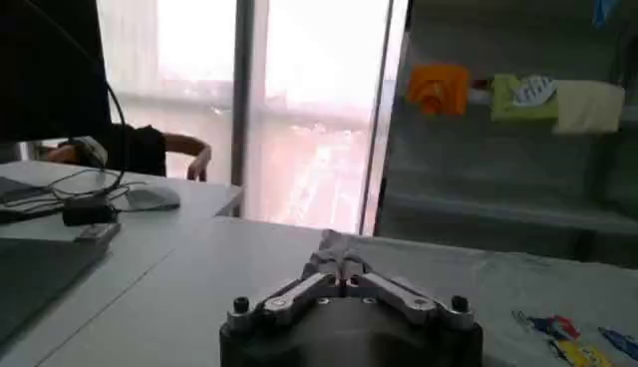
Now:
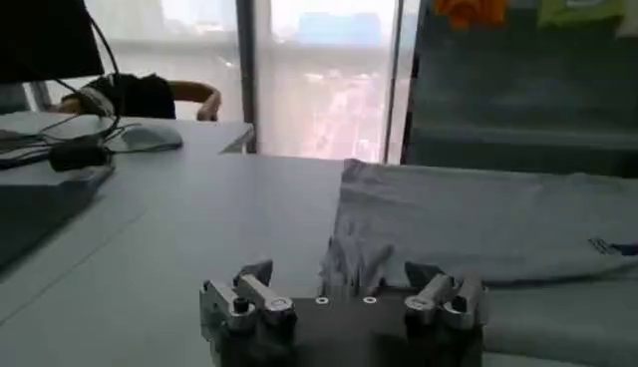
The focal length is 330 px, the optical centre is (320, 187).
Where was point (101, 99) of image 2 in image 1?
[95, 145]
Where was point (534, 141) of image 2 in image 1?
[493, 214]
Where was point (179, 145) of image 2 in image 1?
[177, 205]
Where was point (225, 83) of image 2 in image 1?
[216, 135]
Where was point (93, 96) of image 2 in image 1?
[88, 142]
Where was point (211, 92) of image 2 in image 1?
[203, 147]
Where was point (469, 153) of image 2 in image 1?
[438, 219]
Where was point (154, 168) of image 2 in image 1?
[155, 227]
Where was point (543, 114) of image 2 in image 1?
[502, 189]
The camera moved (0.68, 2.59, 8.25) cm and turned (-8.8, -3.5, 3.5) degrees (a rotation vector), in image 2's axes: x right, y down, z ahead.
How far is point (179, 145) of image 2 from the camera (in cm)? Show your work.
Same point in image 1: (177, 205)
Lens distortion: small
With the camera's turn undone = (177, 205) rotated by (8.8, 3.5, -3.5) degrees = (200, 162)
Disparity in x = 200 - 179 = 21 px
Pixels from centre = 200 - 320 = -120 px
Depth = (focal length · move right - pixels from centre · move ahead) / disparity = (330 · 0.68 - (-120) · 8.25) / 21 = (224.4 - (-990)) / 21 = 1214.4 / 21 = 57.8 cm
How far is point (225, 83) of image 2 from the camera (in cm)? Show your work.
Same point in image 1: (216, 135)
Lens distortion: small
With the camera's turn undone = (216, 135) rotated by (8.8, 3.5, -3.5) degrees = (230, 89)
Disparity in y = 89 - 83 = 6 px, too small to triangulate
Depth ≈ 166.0 cm
